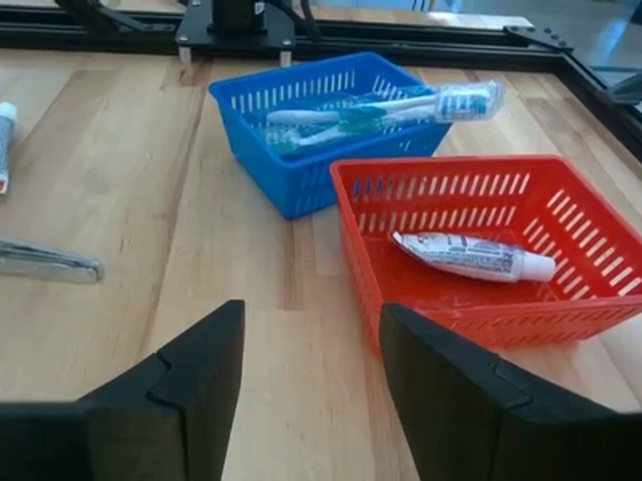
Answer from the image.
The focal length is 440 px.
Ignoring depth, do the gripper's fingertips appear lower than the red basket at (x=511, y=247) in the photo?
Yes.
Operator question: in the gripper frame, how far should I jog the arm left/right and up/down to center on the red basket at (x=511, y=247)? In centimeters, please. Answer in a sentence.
It's 12.7 cm right and 3.8 cm down.
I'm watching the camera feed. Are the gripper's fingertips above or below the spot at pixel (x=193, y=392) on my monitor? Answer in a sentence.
The gripper's fingertips appear above the spot at pixel (x=193, y=392) in the image.
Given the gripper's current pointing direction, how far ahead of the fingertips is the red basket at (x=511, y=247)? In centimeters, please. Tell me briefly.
14.5 cm in the pointing direction.
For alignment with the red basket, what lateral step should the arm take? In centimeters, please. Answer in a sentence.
It's 12.7 cm right.
